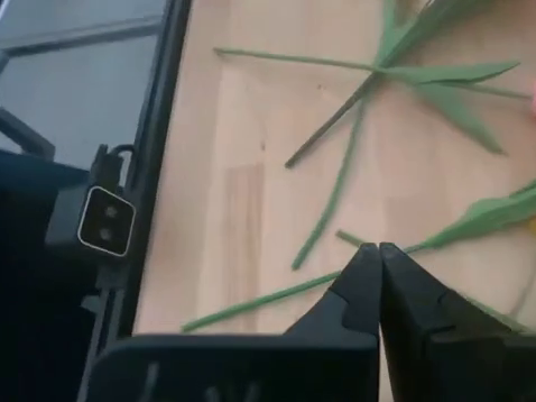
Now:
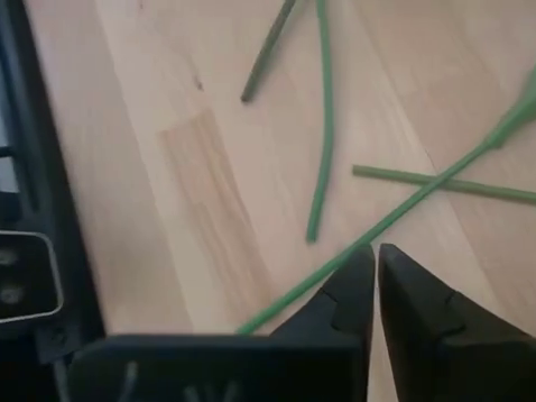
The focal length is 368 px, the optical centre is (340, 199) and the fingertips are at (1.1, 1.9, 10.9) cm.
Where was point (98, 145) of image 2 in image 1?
[186, 163]
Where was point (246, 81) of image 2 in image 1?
[292, 155]
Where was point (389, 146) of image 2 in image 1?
[366, 226]
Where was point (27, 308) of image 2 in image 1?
[110, 246]
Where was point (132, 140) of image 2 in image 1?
[208, 167]
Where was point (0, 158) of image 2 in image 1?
[128, 152]
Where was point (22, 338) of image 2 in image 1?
[91, 266]
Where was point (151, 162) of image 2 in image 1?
[215, 185]
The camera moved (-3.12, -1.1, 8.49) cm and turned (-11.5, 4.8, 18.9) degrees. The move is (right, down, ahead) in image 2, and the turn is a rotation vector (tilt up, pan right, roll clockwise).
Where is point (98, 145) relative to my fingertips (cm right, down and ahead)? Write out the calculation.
Same point in image 1: (186, 163)
Lens distortion: small
With the camera's turn undone = (186, 163) rotated by (11.5, -4.8, -18.9) degrees = (128, 146)
Shift in x = 128 - 98 = 30 px
Pixels from centre = 128 - 340 = -212 px
Depth = (focal length · move right - pixels from centre · move ahead) / shift = (368 · (-3.12) - (-212) · 8.49) / 30 = (-1148.16 - (-1799.88)) / 30 = 651.72 / 30 = 21.7 cm
Right of the camera = (x - centre x) · depth / focal length = (98 - 340) · 21.7 / 368 = -14.3 cm
Down from the camera = (y - centre y) · depth / focal length = (145 - 199) · 21.7 / 368 = -3.2 cm
From the fingertips = (right, down, depth) - fingertips = (-14.3, -3.2, 21.7) - (1.1, 1.9, 10.9) = (-15.4, -5.1, 10.8) cm
Between the fingers? no
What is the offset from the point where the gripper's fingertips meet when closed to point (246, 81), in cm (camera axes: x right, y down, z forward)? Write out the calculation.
Same point in image 1: (292, 155)
Lens distortion: small
With the camera's turn undone = (292, 155) rotated by (11.5, -4.8, -18.9) degrees = (233, 102)
Shift in y = 102 - 81 = 21 px
Pixels from centre = 102 - 199 = -97 px
Depth = (focal length · move down - pixels from centre · move ahead) / shift = (368 · (-1.1) - (-97) · 8.49) / 21 = (-404.8 - (-823.53)) / 21 = 418.73 / 21 = 19.9 cm
Right of the camera = (x - centre x) · depth / focal length = (246 - 340) · 19.9 / 368 = -5.1 cm
Down from the camera = (y - centre y) · depth / focal length = (81 - 199) · 19.9 / 368 = -6.4 cm
From the fingertips = (right, down, depth) - fingertips = (-5.1, -6.4, 19.9) - (1.1, 1.9, 10.9) = (-6.2, -8.3, 9.0) cm
Between the fingers? no
